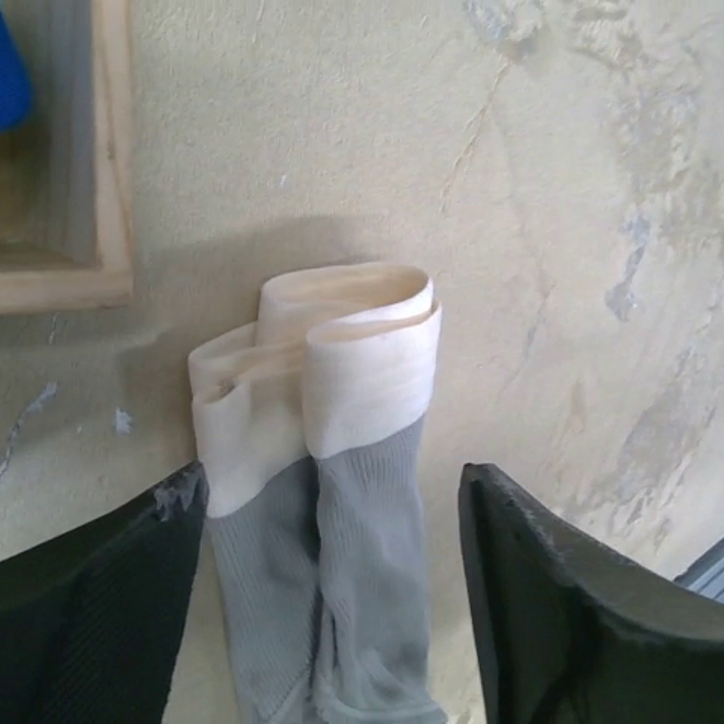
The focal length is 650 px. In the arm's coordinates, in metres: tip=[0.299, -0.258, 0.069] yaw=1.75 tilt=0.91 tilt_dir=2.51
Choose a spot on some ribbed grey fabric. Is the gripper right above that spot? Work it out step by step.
Ribbed grey fabric: at (373, 564)
Spot straight below the gripper: (250, 431)
Offset right in the picture: about 0.038 m
Offset up in the picture: about -0.053 m
Picture right, in the arm's axes = (cos(yaw), sin(yaw)) = (cos(1.75), sin(1.75)) = (-0.178, 0.984)
Picture up, in the arm's axes = (-sin(yaw), cos(yaw)) = (-0.984, -0.178)
Move = offset right * picture right + offset up * picture up = 0.038 * (-0.178, 0.984) + (-0.053) * (-0.984, -0.178) = (0.045, 0.047) m
Target = tip + move = (0.299, -0.258) + (0.045, 0.047) = (0.344, -0.211) m
Distance to move = sqrt(0.045^2 + 0.047^2) = 0.065 m
Lined up (within 0.02 m)? 0.065 >= 0.02, so no
